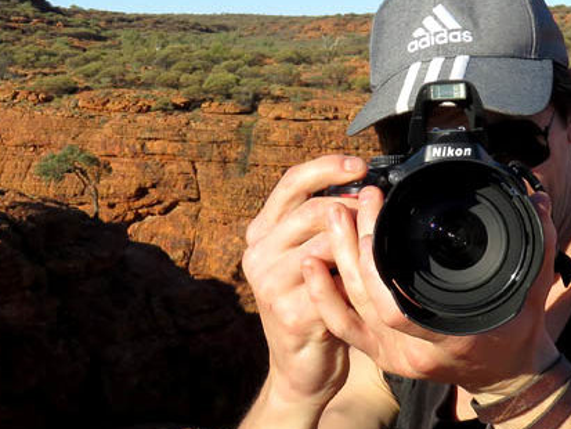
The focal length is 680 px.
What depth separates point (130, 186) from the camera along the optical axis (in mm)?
18868

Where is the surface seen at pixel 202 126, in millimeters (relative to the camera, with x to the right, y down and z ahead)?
(-2376, -2511, 19567)

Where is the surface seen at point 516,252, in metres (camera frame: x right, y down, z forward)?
(0.38, 0.06, 1.13)

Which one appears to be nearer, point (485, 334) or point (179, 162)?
point (485, 334)

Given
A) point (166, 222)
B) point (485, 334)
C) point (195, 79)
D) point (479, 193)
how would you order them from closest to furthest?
point (485, 334), point (479, 193), point (166, 222), point (195, 79)

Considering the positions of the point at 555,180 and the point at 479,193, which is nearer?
the point at 479,193

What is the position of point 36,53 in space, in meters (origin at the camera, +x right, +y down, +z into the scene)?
(-10.77, -6.96, 29.61)

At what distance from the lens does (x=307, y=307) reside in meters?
1.33

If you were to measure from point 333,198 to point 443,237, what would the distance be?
0.22m

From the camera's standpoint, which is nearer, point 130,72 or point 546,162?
point 546,162

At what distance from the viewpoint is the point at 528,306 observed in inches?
41.9

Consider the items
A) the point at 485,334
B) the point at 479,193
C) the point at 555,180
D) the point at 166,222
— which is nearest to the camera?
the point at 485,334

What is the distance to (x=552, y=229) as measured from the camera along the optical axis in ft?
3.60

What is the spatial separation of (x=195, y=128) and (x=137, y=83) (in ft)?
20.6

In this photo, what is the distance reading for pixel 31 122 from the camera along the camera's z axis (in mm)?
19671

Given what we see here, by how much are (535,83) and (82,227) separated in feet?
38.8

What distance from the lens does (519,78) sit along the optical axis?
136 cm

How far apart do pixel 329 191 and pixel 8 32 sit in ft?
129

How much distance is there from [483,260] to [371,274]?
213 millimetres

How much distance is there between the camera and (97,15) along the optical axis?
2291 inches

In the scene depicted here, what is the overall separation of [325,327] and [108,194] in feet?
59.7

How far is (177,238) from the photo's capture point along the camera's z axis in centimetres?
1828

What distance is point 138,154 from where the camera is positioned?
19167 millimetres
